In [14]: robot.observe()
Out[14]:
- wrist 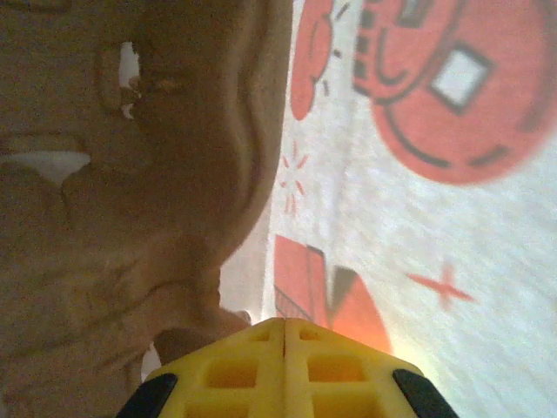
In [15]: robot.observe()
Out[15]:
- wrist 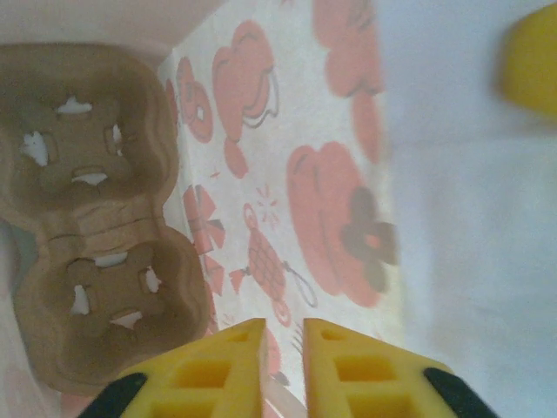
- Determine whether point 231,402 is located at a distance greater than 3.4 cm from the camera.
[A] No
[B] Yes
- B
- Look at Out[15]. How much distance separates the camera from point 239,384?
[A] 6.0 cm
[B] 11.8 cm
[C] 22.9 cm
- A
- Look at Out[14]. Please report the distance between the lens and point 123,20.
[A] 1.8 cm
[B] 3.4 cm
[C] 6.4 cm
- C
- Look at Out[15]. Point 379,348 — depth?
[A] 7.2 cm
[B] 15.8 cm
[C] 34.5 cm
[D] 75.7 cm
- A
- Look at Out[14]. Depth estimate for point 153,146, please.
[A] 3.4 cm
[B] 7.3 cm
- B
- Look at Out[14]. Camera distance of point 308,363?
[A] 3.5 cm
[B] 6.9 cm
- B
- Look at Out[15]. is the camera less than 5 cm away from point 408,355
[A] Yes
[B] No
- B
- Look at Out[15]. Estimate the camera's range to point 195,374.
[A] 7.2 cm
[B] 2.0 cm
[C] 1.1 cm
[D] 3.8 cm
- A
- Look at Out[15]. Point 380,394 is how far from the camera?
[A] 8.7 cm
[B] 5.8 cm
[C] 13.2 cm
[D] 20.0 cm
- B
